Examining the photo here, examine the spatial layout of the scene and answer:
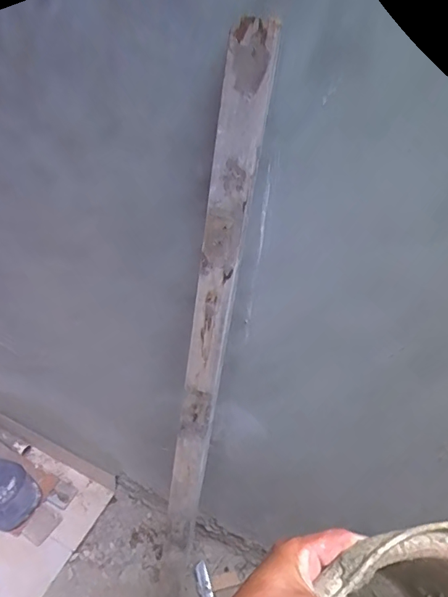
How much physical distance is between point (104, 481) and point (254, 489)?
63.5 centimetres

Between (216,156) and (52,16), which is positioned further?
(52,16)

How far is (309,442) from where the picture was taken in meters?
0.875

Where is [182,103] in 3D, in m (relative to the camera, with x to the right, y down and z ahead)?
(-0.060, -0.279, 0.622)

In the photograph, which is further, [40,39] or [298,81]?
[40,39]

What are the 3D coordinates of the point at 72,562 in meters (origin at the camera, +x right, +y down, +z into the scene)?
(-0.434, 0.756, 1.242)

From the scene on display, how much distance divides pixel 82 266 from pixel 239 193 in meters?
0.705

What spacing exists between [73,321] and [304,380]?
30.68 inches

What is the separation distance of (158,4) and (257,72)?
17.4 cm

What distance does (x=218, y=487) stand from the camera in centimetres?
98.7

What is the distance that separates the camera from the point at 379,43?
0.469 metres

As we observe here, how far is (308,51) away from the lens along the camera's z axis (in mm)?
494

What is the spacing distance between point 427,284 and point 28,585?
1.301m

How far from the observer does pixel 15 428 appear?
1.477 metres

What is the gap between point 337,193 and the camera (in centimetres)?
59.2

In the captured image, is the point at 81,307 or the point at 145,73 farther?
the point at 81,307

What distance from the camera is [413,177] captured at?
0.539 m

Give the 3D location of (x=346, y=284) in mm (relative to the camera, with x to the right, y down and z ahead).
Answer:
(190, -23, 673)

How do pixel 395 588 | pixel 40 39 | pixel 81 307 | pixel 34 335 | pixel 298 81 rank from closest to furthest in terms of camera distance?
pixel 395 588
pixel 298 81
pixel 40 39
pixel 81 307
pixel 34 335

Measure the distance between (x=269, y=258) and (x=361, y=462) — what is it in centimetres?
44.3

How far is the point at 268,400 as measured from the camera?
2.876 ft

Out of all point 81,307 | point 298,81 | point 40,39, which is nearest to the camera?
point 298,81

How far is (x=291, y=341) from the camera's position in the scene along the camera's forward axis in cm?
76.6
